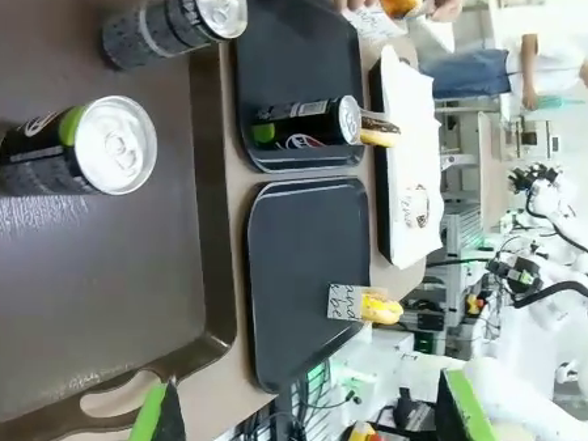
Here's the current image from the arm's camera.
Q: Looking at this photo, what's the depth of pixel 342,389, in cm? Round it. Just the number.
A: 109
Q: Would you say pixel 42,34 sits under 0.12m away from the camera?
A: nope
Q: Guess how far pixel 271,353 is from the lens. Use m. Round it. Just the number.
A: 0.58
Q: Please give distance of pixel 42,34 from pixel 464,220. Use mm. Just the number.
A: 2746
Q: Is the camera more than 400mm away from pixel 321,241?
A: yep
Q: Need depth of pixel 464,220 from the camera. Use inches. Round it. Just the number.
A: 109
